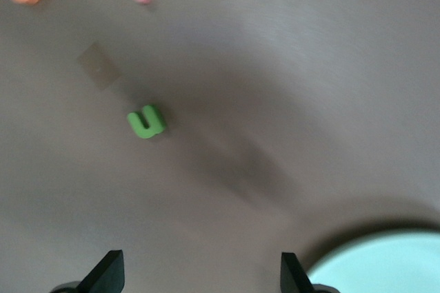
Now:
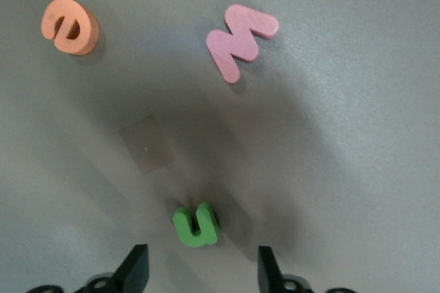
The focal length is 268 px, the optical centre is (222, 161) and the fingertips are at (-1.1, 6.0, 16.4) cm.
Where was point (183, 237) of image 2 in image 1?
[138, 131]
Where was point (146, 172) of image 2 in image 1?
[103, 87]
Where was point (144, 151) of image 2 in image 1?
[98, 71]
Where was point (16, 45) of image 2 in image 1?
out of view
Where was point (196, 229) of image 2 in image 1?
[148, 126]
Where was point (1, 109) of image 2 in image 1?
out of view
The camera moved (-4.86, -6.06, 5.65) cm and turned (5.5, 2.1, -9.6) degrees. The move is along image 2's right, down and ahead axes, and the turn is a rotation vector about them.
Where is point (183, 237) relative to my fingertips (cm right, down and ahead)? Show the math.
Match in image 1: (138, 131)
Lens distortion: small
Without the rotation = (138, 131) rotated by (-5.5, -2.1, 9.6) degrees = (132, 142)
Shift in y = 142 − 237 = -95 px
Pixels from centre = 142 − 161 = -19 px
Depth = (focal length × move down − pixels from centre × move ahead) ÷ shift = (268 × (-6.06) − (-19) × 5.65) ÷ (-95) = (-1624.08 − (-107.35)) ÷ (-95) = -1516.73 ÷ (-95) = 16.0 cm
Right of the camera = (x − centre x) × depth ÷ focal length = (183 − 222) × 16.0 ÷ 268 = -2.3 cm
Down from the camera = (y − centre y) × depth ÷ focal length = (237 − 161) × 16.0 ÷ 268 = 4.5 cm
From the fingertips = (right, down, depth) − fingertips = (-2.3, 4.5, 16.0) − (-1.1, 6.0, 16.4) = (-1.2, -1.5, -0.4) cm
Between the fingers? maybe
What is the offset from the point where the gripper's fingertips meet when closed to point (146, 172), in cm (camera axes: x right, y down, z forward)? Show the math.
Match in image 1: (103, 87)
Lens distortion: small
Without the rotation = (103, 87) rotated by (-5.5, -2.1, 9.6) degrees = (106, 94)
Shift in y = 94 − 172 = -78 px
Pixels from centre = 94 − 161 = -67 px
Depth = (focal length × move down − pixels from centre × move ahead) ÷ shift = (268 × (-6.06) − (-67) × 5.65) ÷ (-78) = (-1624.08 − (-378.55)) ÷ (-78) = -1245.53 ÷ (-78) = 16.0 cm
Right of the camera = (x − centre x) × depth ÷ focal length = (146 − 222) × 16.0 ÷ 268 = -4.5 cm
Down from the camera = (y − centre y) × depth ÷ focal length = (172 − 161) × 16.0 ÷ 268 = 0.7 cm
From the fingertips = (right, down, depth) − fingertips = (-4.5, 0.7, 16.0) − (-1.1, 6.0, 16.4) = (-3.4, -5.3, -0.4) cm
Between the fingers? no
